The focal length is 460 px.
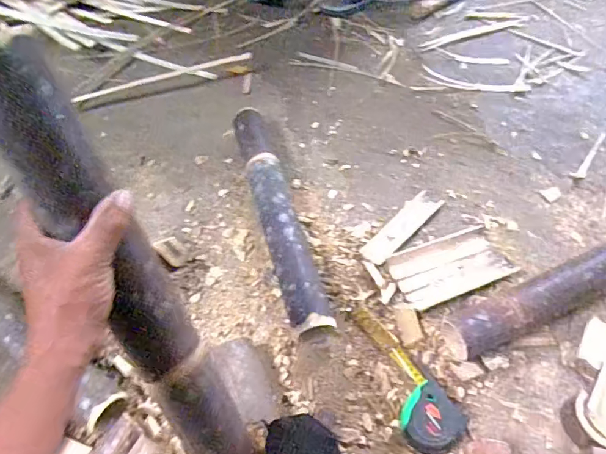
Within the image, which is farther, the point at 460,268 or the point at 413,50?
the point at 413,50

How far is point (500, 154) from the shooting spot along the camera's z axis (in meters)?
0.919

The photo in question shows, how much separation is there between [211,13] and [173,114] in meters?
0.359

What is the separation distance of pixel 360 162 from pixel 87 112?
563mm

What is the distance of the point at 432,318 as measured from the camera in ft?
2.358

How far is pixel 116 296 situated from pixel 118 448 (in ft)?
1.146

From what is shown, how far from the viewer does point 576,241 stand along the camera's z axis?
2.626 feet

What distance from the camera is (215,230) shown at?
0.832 m

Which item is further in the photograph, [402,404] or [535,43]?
[535,43]

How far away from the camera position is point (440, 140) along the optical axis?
94.8 cm

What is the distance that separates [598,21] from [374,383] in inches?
41.59

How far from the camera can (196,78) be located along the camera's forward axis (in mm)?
1061

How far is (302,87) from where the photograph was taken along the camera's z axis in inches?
41.15

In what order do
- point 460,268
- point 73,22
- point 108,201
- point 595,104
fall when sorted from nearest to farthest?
point 108,201 < point 460,268 < point 595,104 < point 73,22

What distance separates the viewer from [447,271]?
763 mm

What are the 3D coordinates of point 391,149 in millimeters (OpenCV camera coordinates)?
(180, -157, 936)

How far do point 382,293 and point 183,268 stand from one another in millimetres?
336

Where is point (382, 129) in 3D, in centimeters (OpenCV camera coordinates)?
(16.7, -20.7, 96.8)

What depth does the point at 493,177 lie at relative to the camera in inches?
34.93

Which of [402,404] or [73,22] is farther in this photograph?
[73,22]

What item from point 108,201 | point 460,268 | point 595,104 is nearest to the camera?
point 108,201

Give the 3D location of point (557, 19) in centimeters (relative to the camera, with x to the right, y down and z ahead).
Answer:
(62.4, -51.1, 114.9)

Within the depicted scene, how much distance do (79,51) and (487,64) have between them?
37.64 inches
